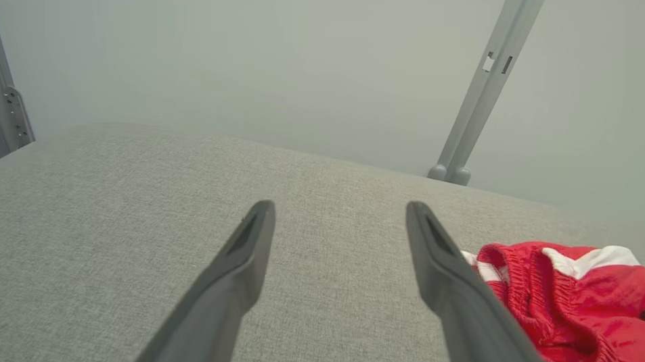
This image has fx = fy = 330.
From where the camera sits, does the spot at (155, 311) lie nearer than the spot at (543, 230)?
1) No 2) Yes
2
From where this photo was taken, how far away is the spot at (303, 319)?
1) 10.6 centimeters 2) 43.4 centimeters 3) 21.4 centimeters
3
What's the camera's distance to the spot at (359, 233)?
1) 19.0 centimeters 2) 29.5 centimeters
2
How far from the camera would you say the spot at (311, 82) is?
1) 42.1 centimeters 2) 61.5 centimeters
2
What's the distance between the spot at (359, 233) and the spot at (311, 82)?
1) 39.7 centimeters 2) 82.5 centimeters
1
